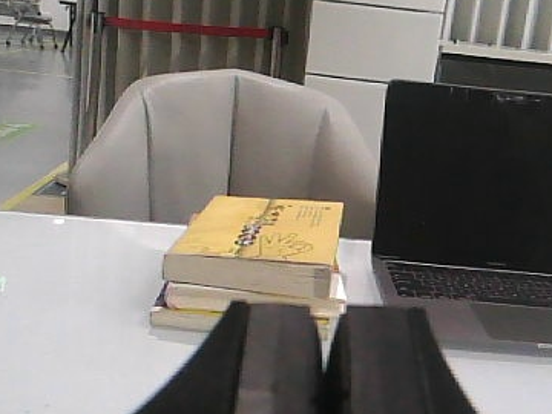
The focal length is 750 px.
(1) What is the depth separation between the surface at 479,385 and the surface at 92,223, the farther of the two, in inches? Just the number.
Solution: 12.8
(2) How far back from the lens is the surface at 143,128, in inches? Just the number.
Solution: 45.7
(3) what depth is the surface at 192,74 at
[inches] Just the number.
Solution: 48.8
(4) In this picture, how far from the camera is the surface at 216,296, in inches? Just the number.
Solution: 25.5
